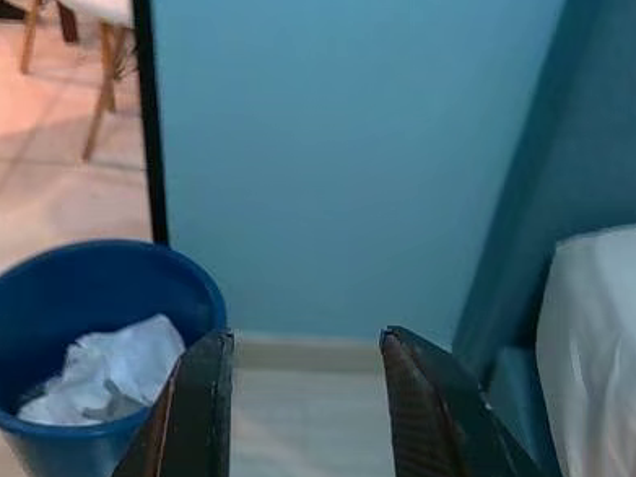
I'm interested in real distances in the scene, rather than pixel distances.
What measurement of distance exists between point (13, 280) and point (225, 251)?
0.28m

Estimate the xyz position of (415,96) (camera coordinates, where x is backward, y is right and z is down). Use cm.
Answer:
(-75.5, 10.6, -15.6)

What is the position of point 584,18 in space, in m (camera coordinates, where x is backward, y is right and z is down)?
(-0.613, 0.231, -0.191)

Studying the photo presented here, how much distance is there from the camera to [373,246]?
0.90 meters

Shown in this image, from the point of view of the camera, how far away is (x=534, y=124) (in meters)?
0.73

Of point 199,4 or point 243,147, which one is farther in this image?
point 243,147

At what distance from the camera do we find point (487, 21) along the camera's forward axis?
0.70 m

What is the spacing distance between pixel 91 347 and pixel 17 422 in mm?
235

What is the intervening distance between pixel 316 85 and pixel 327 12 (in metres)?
0.08

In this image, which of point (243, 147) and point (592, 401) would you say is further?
point (243, 147)

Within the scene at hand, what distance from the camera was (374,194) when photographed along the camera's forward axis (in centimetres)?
84.3

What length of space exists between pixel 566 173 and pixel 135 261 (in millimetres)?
497

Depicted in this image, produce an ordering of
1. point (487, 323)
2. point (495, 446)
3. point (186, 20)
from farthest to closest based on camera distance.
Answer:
point (487, 323)
point (186, 20)
point (495, 446)

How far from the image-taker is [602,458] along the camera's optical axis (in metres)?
0.56

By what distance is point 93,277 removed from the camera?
81.8 cm

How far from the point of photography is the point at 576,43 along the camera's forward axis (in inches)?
24.81

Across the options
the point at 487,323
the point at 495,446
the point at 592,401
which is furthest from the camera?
the point at 487,323

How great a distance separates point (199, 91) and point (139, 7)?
0.363 ft

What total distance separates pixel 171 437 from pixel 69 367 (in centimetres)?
81.3

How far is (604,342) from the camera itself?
23.62 inches

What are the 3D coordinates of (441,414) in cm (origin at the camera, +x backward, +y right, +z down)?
(-8.2, 1.5, 2.2)

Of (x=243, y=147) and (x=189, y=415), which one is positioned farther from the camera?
(x=243, y=147)

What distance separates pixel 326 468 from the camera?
90.0cm
